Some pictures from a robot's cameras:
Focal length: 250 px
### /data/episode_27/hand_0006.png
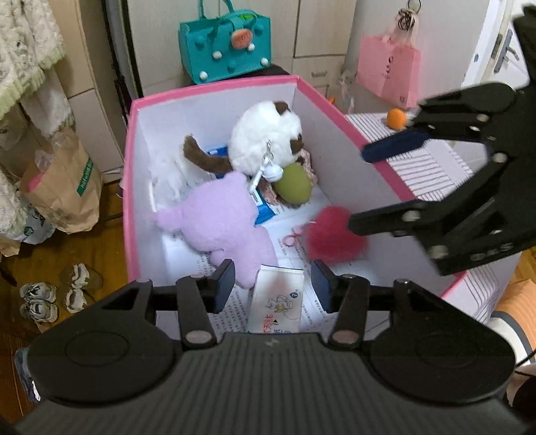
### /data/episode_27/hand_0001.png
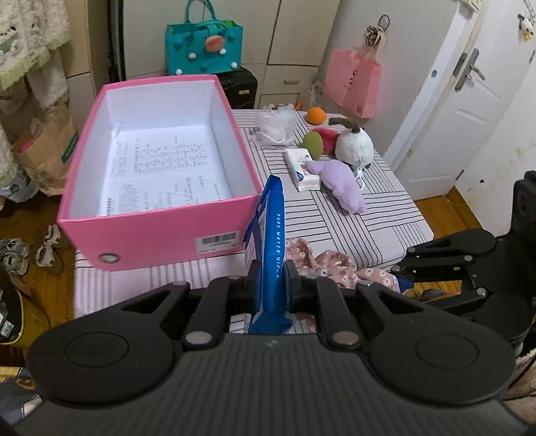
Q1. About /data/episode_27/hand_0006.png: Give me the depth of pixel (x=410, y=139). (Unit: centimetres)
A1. 15.7 centimeters.

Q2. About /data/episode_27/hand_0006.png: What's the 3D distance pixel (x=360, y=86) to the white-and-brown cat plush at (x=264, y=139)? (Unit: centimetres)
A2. Looks like 111.8 centimeters.

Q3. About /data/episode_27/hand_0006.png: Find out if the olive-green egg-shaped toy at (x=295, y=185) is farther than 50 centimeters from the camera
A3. No.

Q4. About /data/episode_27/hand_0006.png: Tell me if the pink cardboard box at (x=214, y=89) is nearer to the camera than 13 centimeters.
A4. No.

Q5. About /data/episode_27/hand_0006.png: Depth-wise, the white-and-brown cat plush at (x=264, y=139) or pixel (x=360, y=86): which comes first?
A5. That would be the white-and-brown cat plush at (x=264, y=139).

